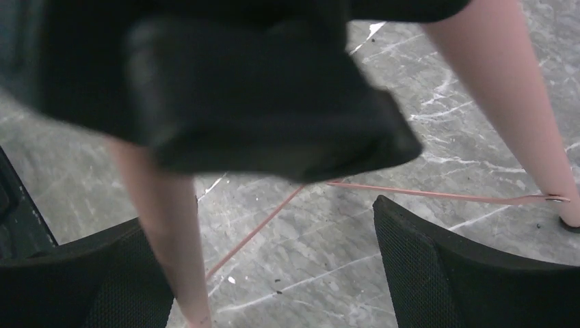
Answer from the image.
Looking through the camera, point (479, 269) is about 62 mm away.
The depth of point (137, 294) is 94 mm.
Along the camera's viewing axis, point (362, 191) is 280 mm out.
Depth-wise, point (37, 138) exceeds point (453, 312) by 293 mm.
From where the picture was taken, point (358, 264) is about 269 mm away.
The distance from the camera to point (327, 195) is 285 mm.
